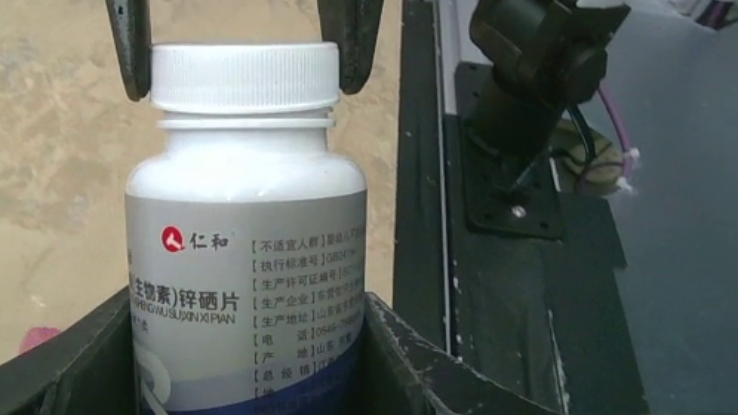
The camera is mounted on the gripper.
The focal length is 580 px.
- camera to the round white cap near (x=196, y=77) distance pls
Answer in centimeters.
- 10.5 centimeters
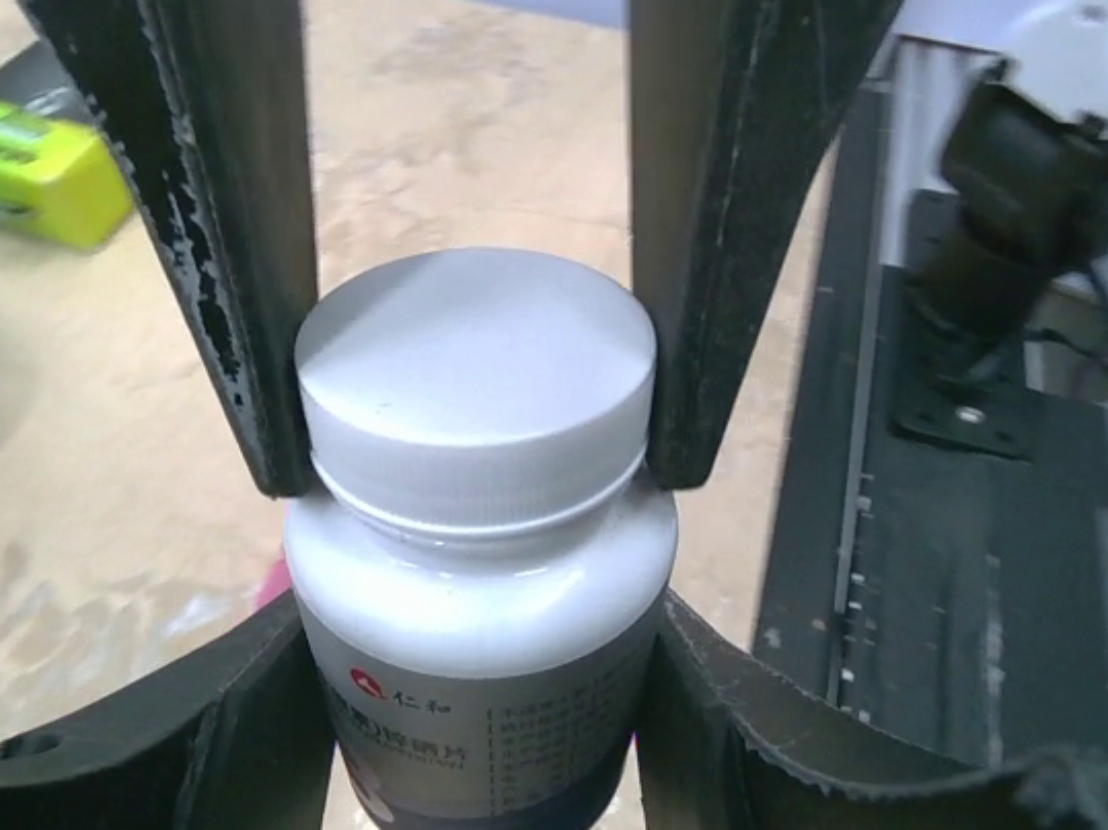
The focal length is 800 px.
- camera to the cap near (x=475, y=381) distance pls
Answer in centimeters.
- 7.9 centimeters
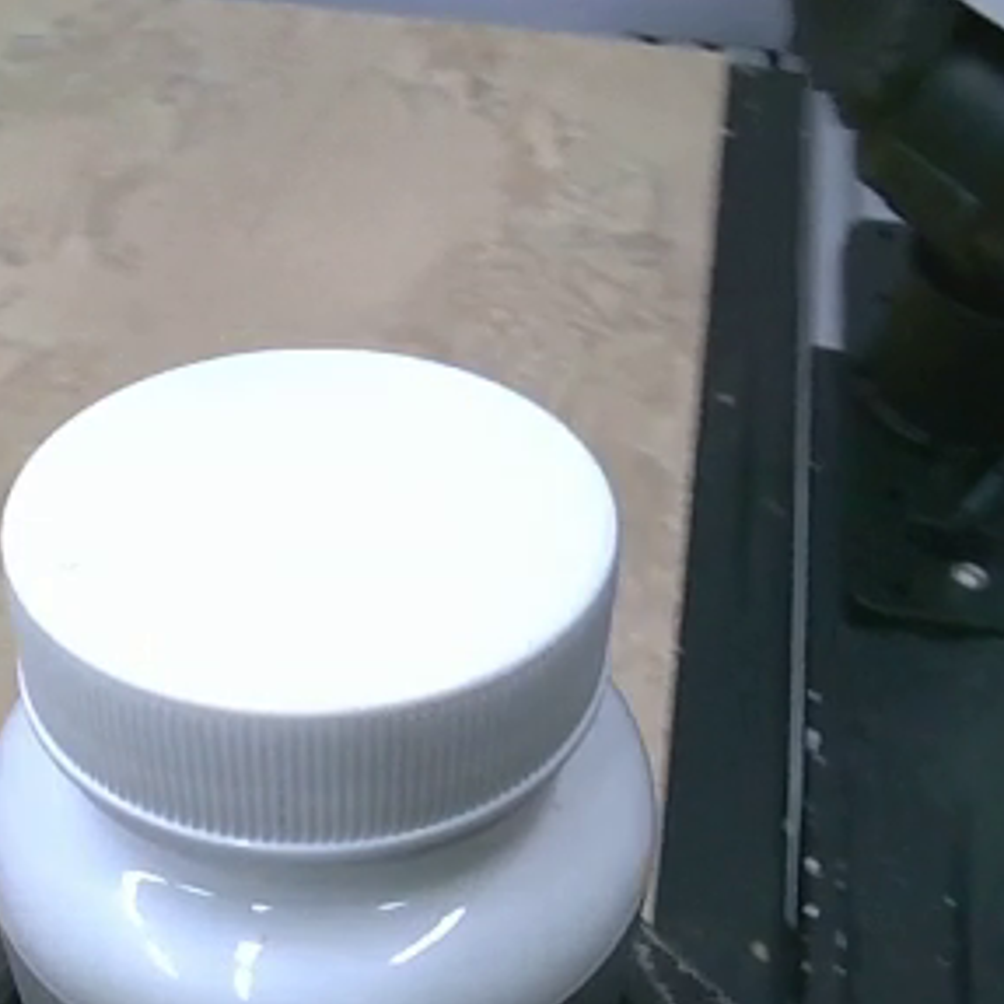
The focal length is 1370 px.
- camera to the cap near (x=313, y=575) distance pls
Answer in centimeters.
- 8.2 centimeters
